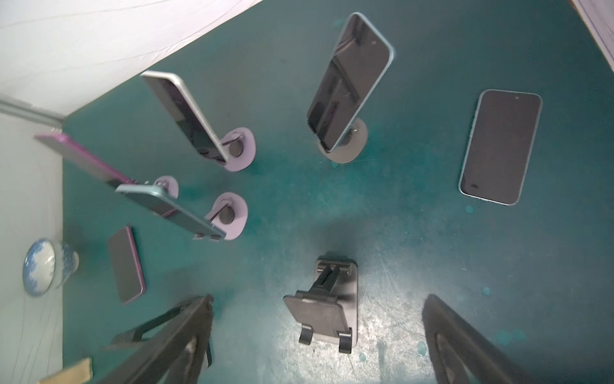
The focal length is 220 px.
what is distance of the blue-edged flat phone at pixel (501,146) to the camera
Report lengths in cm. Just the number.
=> 30.3
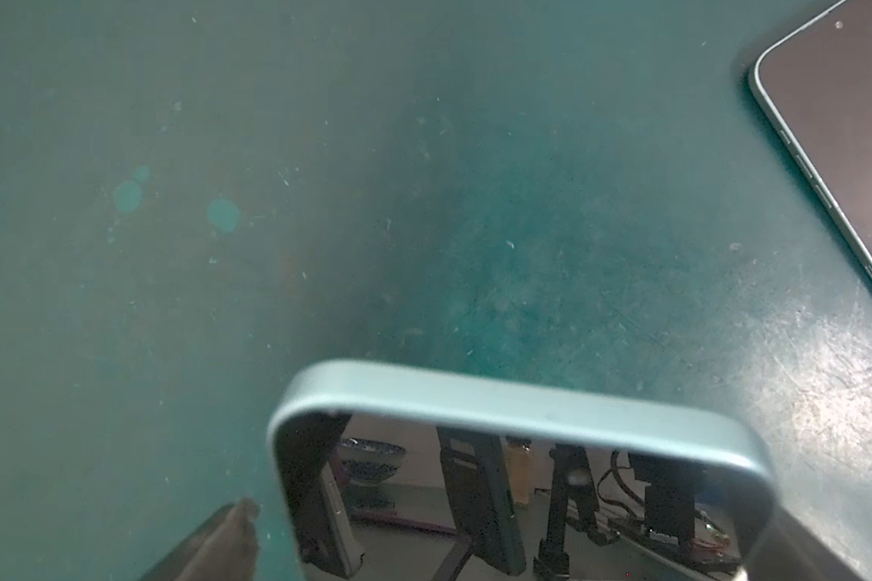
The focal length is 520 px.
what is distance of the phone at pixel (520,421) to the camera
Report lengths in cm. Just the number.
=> 6.6
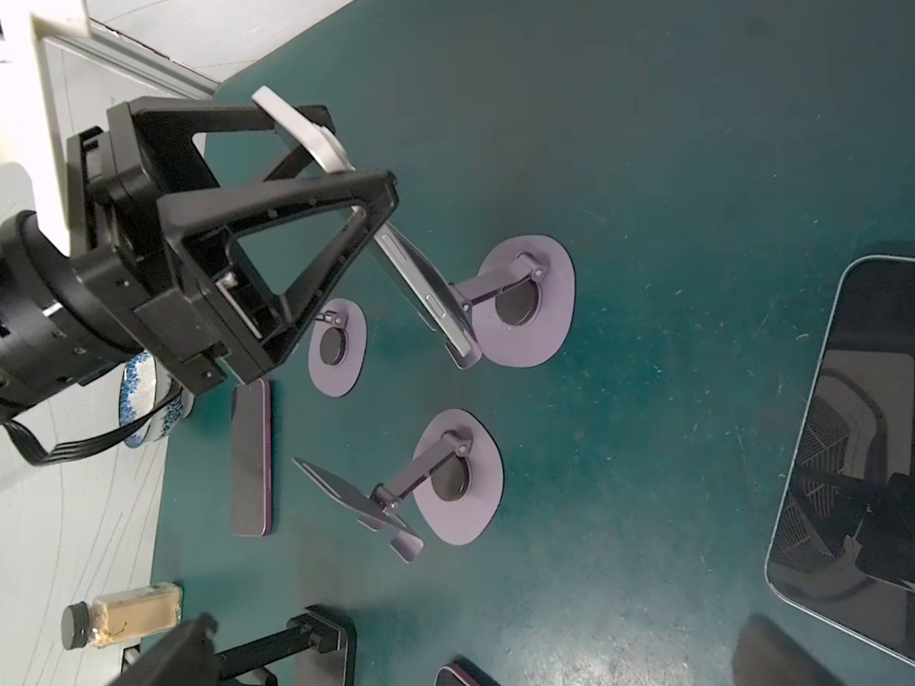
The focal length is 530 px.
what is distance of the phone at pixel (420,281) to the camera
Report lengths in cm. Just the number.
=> 25.3
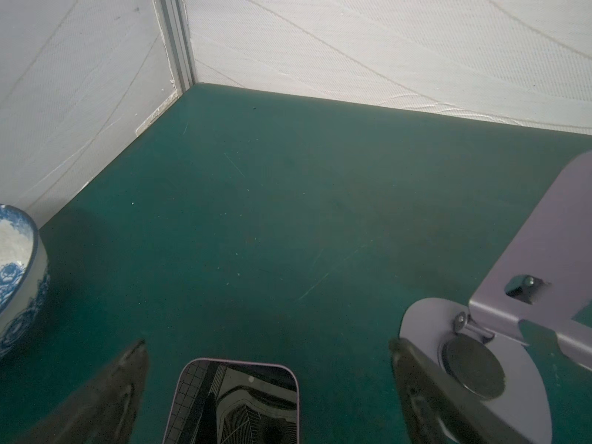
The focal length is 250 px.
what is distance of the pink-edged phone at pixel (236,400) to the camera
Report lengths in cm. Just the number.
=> 14.4
